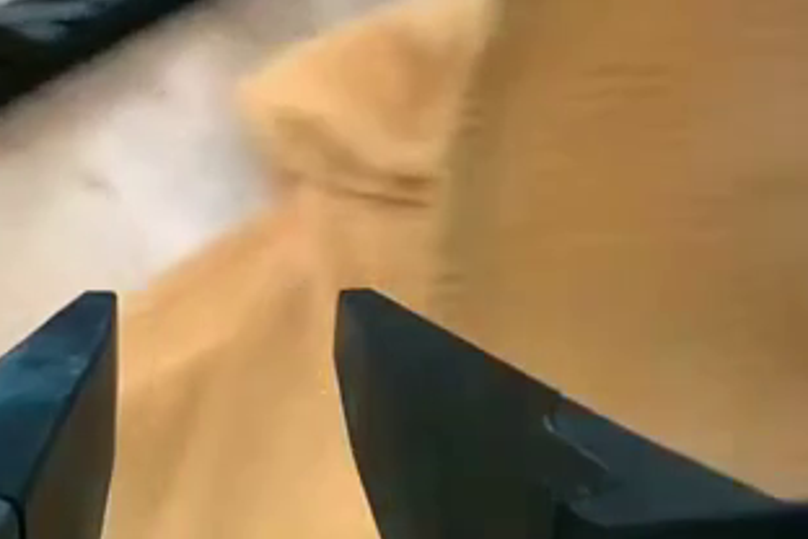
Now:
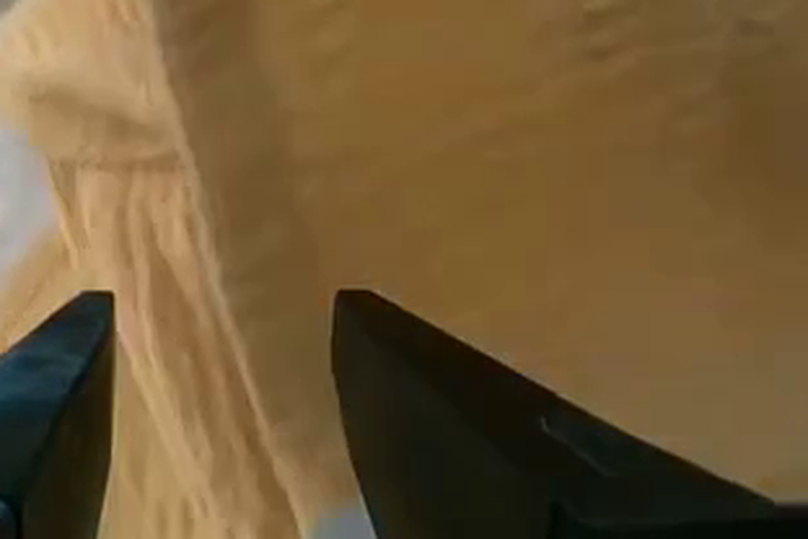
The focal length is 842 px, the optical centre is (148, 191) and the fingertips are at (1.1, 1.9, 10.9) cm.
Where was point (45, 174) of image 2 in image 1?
[272, 177]
